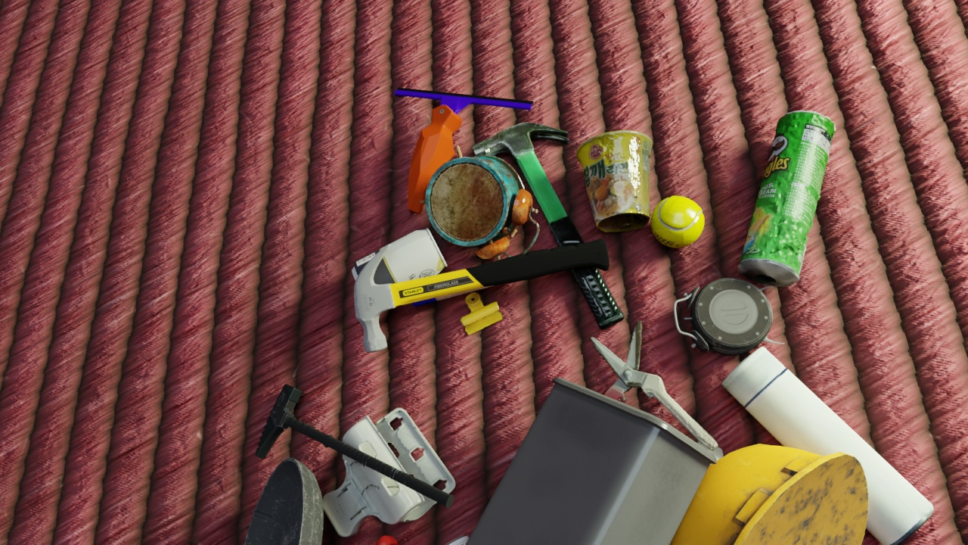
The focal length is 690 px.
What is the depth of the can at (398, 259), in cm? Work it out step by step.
Edge pixels: (353, 278), (435, 240)
Physical size across the view ~ 11.9 cm
Size in pixels = sqrt((435 - 353)**2 + (278 - 240)**2) = 90 px
Distance from the camera = focal length * physical size / size in pixels = 690 * 11.9 / 90 = 91.2 cm
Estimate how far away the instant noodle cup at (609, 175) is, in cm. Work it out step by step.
Edge pixels: (615, 130), (615, 232)
Physical size across the view ~ 13.3 cm
Size in pixels = 232 - 130 = 102 px
Distance from the camera = focal length * physical size / size in pixels = 690 * 13.3 / 102 = 90.0 cm
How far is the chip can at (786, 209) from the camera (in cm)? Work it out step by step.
Edge pixels: (809, 110), (766, 283)
Physical size across the view ~ 22.2 cm
Size in pixels = sqrt((809 - 766)**2 + (283 - 110)**2) = 178 px
Distance from the camera = focal length * physical size / size in pixels = 690 * 22.2 / 178 = 86.1 cm
